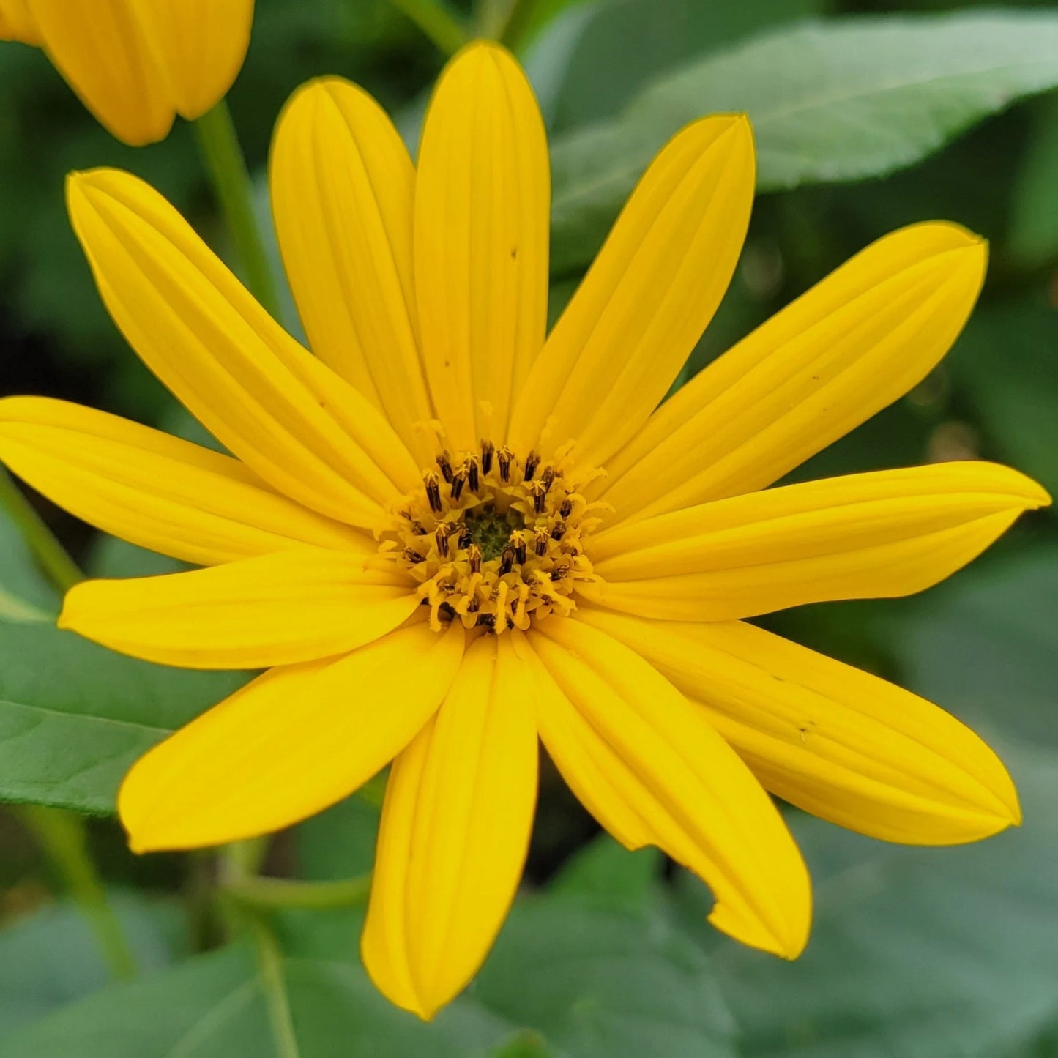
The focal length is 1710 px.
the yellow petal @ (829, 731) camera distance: 12.5 centimeters
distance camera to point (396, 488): 14.7 centimeters
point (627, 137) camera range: 15.5 centimeters
